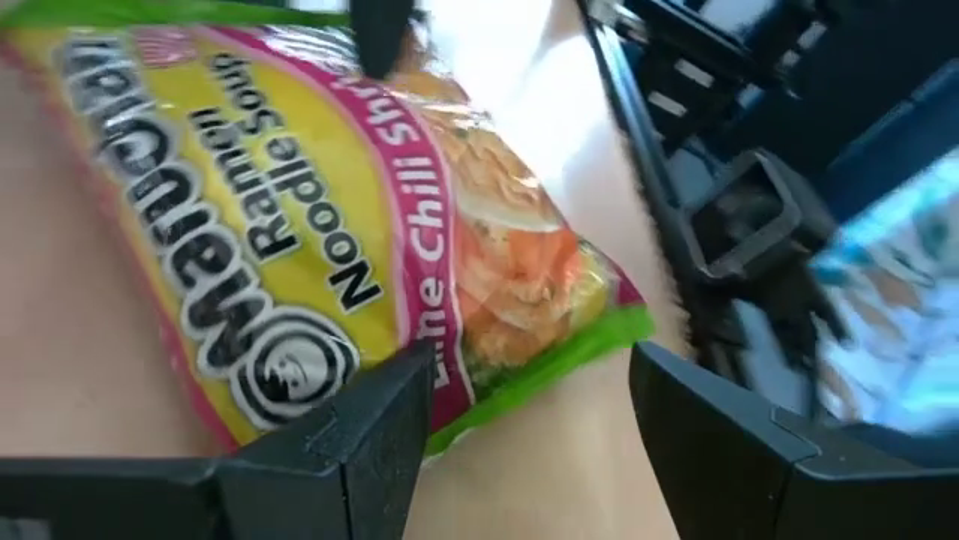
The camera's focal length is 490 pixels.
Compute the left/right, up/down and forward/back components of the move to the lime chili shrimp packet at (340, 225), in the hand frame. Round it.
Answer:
The lime chili shrimp packet at (340, 225) is 4 centimetres to the left, 3 centimetres up and 0 centimetres forward.
